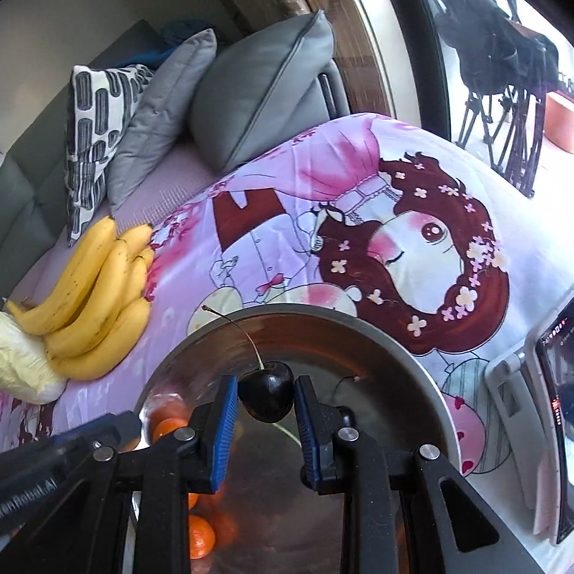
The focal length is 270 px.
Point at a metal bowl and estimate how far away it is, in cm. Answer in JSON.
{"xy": [273, 525], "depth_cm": 14.3}
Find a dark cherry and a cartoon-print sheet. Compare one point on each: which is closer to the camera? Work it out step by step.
Dark cherry: at (266, 391), depth ≈ 11.9 cm
Cartoon-print sheet: at (368, 218), depth ≈ 21.5 cm
Comparison: 11.9 < 21.5
Closer: dark cherry
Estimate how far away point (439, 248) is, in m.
0.172
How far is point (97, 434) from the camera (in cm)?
11.6
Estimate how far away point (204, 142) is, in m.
0.393
